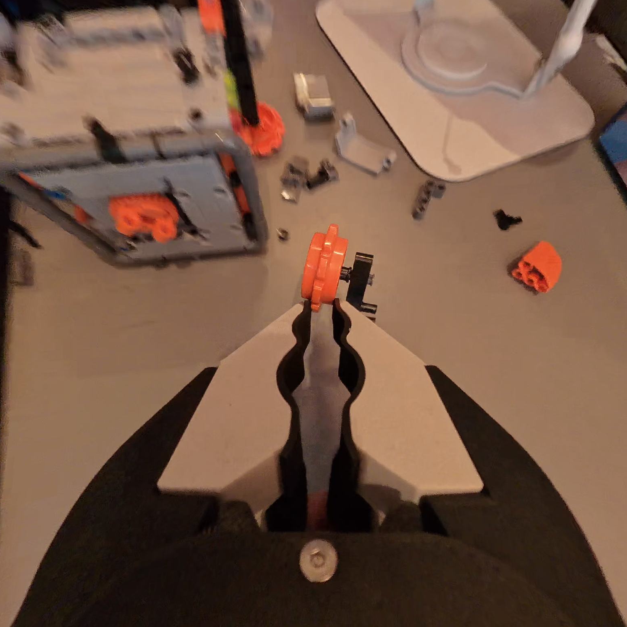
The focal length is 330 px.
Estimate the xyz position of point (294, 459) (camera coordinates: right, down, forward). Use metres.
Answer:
(-0.004, 0.034, 0.072)

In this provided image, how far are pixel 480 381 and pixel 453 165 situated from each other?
0.533 ft

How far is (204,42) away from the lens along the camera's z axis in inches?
5.70

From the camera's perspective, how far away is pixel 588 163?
0.849ft

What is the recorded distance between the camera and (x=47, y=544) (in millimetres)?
154

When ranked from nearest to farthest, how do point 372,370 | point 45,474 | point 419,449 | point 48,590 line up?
point 48,590
point 419,449
point 372,370
point 45,474

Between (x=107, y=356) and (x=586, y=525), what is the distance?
27.8cm

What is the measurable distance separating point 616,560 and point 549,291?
153mm

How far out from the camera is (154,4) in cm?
16.3

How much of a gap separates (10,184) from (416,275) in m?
0.204

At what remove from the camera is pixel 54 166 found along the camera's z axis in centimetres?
13.0

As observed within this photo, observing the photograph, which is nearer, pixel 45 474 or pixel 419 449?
pixel 419 449

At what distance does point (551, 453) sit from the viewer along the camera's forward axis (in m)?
0.173

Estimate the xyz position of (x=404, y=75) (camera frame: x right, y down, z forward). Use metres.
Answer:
(0.078, -0.196, 0.287)

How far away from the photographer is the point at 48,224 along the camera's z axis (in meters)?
0.225

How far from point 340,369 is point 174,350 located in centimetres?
12.4

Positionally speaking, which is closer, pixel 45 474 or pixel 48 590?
pixel 48 590

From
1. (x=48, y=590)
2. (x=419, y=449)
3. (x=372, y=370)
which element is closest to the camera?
(x=48, y=590)

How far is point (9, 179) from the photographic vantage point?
5.16 inches

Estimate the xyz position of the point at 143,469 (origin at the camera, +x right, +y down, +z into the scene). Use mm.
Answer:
(-34, 32, 65)

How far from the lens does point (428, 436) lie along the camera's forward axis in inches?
2.80

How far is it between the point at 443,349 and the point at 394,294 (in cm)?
4.6
